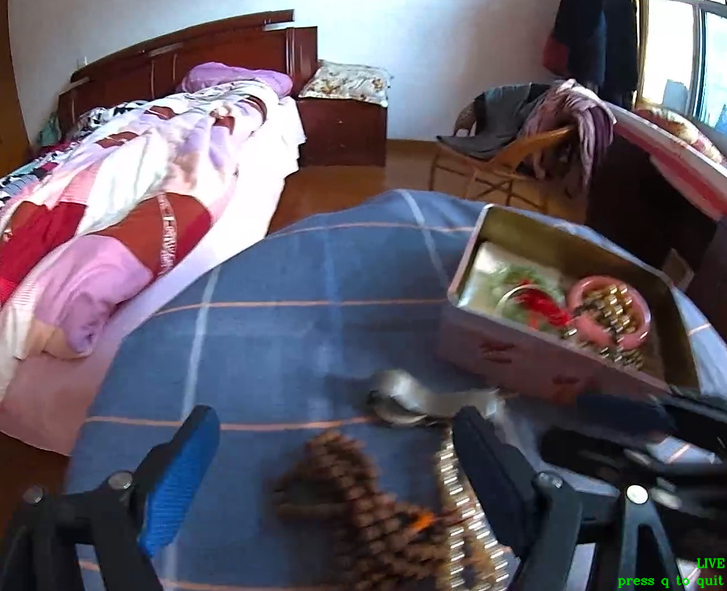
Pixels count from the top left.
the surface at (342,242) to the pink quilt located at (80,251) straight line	39.3 cm
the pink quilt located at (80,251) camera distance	36.4 cm
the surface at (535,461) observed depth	15.8 cm
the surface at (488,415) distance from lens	17.7 cm
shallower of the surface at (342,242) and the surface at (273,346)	The surface at (273,346)
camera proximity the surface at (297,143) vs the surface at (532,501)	The surface at (532,501)
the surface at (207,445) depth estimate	9.6 cm
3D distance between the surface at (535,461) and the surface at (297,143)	183.2 cm
